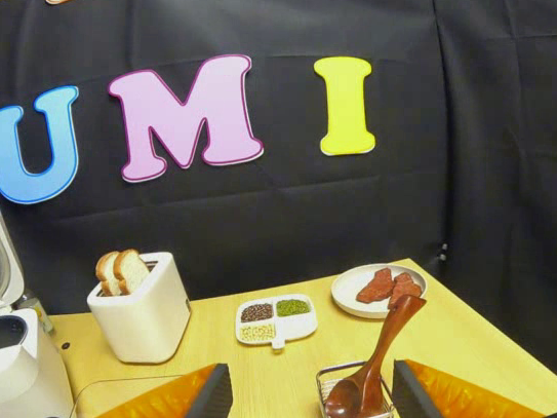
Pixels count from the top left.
The spot at column 399, row 291 vs the spot at column 387, row 64: is the first one farther from the camera? Answer yes or no.
=> No.
how much further is the spot at column 487, row 200 than the spot at column 98, row 139 from the cam
A rough figure will do. Reply in plain English.
=> The difference in camera distance, the spot at column 487, row 200 minus the spot at column 98, row 139, is 113 mm.
Which one's nearer, the spot at column 105, row 98 or the spot at column 316, row 363? Reply in plain English.
=> Out of the spot at column 105, row 98 and the spot at column 316, row 363, closest to the camera is the spot at column 316, row 363.
How far back from the lens is the spot at column 357, row 90? A rough figure will do. Reply in plain English.
=> The range from the camera to the spot at column 357, row 90 is 828 mm.
Estimate how far the spot at column 316, row 363 lies from the spot at column 98, row 139 in the physical scene. A rough figure will do. Reply in plain English.
=> The segment joining the spot at column 98, row 139 and the spot at column 316, row 363 has a length of 737 mm.
Measure how far the spot at column 487, row 200 and the spot at column 387, row 64 are from each other. A rough figure will do. Reply in plain English.
=> Between the spot at column 487, row 200 and the spot at column 387, row 64, the distance is 542 mm.
